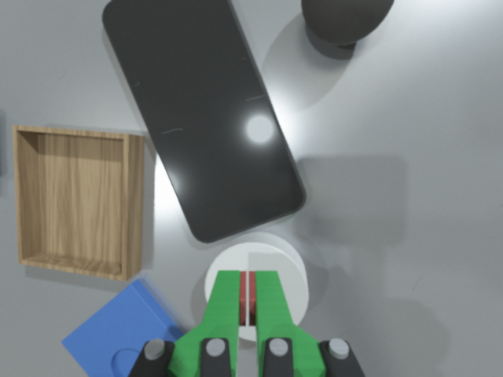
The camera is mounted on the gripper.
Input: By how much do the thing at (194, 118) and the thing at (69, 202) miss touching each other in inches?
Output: Around 0.3in.
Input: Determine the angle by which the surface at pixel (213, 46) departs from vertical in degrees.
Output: Around 90°.
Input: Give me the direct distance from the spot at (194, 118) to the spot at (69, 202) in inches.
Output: Around 4.3in.
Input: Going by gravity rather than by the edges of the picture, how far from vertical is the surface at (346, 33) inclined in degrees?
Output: Around 15°.
